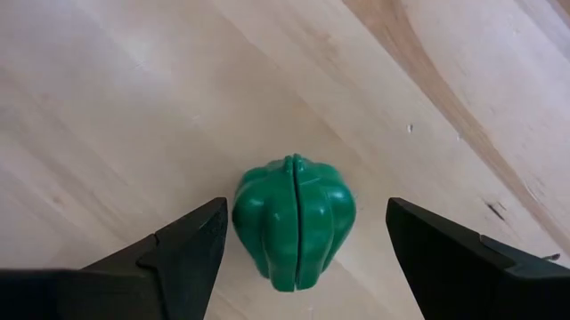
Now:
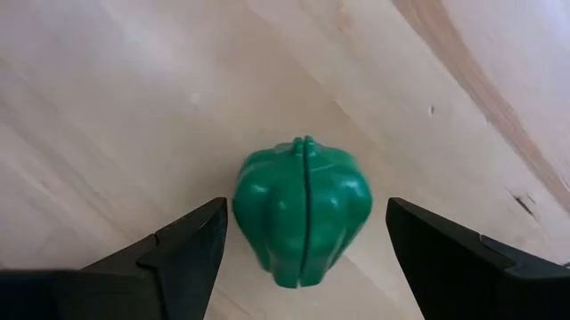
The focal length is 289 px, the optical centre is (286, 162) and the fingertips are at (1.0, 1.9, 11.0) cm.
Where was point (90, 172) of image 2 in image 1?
[97, 186]
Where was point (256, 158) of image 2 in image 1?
[251, 176]
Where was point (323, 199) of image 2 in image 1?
[313, 209]
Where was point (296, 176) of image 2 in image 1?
[287, 190]
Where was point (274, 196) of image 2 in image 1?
[269, 209]
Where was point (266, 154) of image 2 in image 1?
[260, 172]
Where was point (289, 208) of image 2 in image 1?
[283, 218]
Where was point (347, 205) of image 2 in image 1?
[334, 214]
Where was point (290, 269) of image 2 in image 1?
[287, 274]
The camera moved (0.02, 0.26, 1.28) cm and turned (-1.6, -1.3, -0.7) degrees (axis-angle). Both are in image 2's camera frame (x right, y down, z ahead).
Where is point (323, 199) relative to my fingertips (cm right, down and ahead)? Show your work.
Same point in image 1: (313, 209)
Lens distortion: small
Corrected for the turn = (313, 209) rotated by (1.6, 1.3, 0.7) degrees = (319, 201)
Shift in x = 319 - 323 = -4 px, too small to triangulate
Estimated depth ~ 9.1 cm
Right of the camera = (x - centre x) * depth / focal length = (323 - 286) * 9.1 / 289 = 1.2 cm
Down from the camera = (y - centre y) * depth / focal length = (199 - 162) * 9.1 / 289 = 1.2 cm
From the fingertips = (right, down, depth) - fingertips = (1.2, 1.2, 9.1) - (1.0, 1.9, 11.0) = (0.2, -0.7, -1.9) cm
Between the fingers? maybe
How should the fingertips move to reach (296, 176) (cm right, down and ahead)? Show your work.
Same point in image 1: (287, 190)
Lens distortion: small
Corrected for the turn = (287, 190) rotated by (1.6, 1.3, 0.7) degrees = (293, 182)
Shift in y = 182 - 176 = 6 px, too small to triangulate
Estimated depth ~ 9.4 cm
Right of the camera = (x - centre x) * depth / focal length = (296 - 286) * 9.4 / 289 = 0.3 cm
Down from the camera = (y - centre y) * depth / focal length = (176 - 162) * 9.4 / 289 = 0.5 cm
From the fingertips = (right, down, depth) - fingertips = (0.3, 0.5, 9.4) - (1.0, 1.9, 11.0) = (-0.7, -1.4, -1.6) cm
Between the fingers? no
